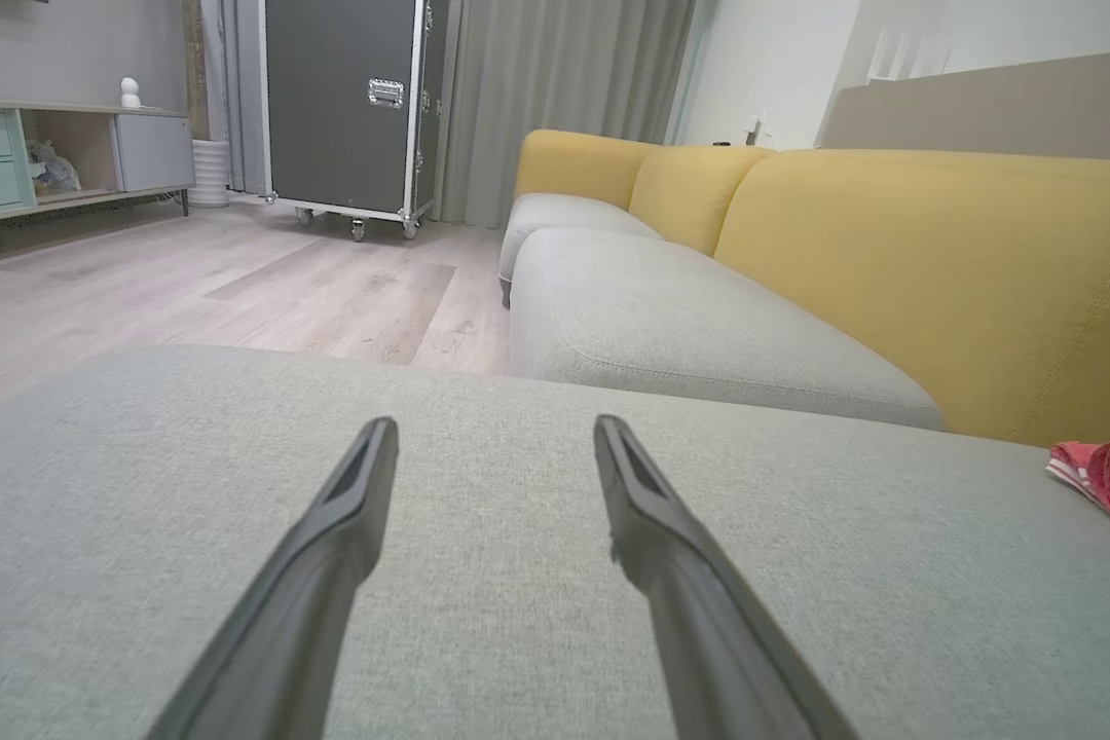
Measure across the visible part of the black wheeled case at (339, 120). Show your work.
Actual size: about 71.2 cm
Edges: (267, 120), (420, 120)
Apparent size = 420 - 267 = 153 px
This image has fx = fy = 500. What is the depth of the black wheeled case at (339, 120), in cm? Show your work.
Distance = focal length * actual size / apparent size = 500 * 71.2 / 153 = 232.7 cm
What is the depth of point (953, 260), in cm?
72.0
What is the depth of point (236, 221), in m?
2.591
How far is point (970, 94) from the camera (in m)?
1.047
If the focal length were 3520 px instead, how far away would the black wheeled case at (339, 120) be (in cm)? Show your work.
Distance = focal length * actual size / apparent size = 3520 * 71.2 / 153 = 1638.1 cm
